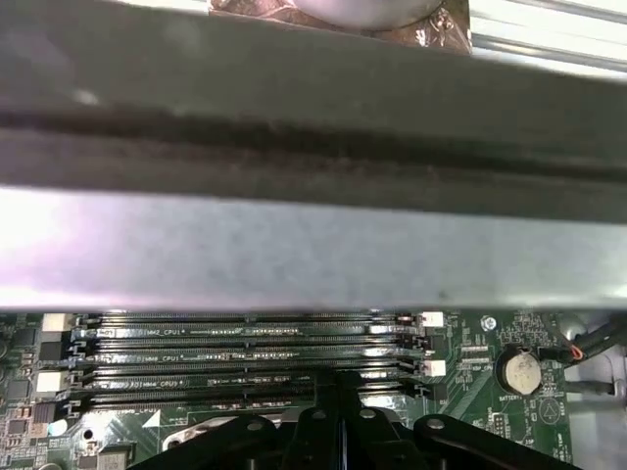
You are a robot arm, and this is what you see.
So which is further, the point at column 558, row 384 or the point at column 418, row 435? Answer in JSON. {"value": "point at column 558, row 384"}
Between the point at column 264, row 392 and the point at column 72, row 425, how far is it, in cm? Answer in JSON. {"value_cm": 7}
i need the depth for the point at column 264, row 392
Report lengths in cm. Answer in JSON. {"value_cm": 16}
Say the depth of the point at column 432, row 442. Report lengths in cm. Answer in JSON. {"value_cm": 10}
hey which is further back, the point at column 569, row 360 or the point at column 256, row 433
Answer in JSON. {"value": "point at column 569, row 360"}
